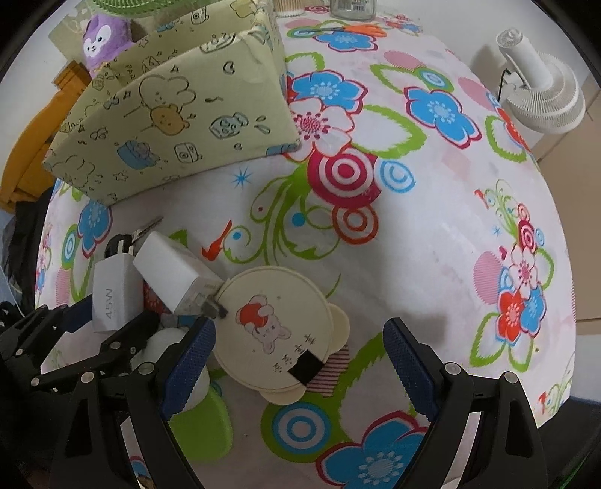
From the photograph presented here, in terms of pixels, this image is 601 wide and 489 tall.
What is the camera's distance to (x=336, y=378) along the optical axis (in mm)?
122

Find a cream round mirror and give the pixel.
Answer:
[276,331]

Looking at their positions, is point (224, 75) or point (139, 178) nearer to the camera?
point (224, 75)

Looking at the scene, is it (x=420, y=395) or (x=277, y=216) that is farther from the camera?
(x=277, y=216)

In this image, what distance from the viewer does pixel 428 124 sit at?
0.153 meters

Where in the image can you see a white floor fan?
(541, 98)

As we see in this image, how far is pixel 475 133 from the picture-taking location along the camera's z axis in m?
0.147

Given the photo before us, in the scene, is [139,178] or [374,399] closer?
[374,399]

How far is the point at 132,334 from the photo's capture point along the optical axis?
0.107 m

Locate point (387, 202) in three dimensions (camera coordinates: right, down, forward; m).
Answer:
(0.058, -0.036, 0.142)

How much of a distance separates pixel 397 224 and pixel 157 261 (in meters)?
0.146

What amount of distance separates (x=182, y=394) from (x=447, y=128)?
256 mm

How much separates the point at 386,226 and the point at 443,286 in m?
0.054

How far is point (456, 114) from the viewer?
154 millimetres

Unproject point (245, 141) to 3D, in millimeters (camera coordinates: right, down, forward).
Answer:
(-34, -74, 133)

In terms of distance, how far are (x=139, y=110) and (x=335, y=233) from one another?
5.53 inches

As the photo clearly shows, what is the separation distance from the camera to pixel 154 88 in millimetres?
76

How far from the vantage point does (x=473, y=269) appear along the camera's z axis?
0.124 m

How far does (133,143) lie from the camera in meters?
0.108
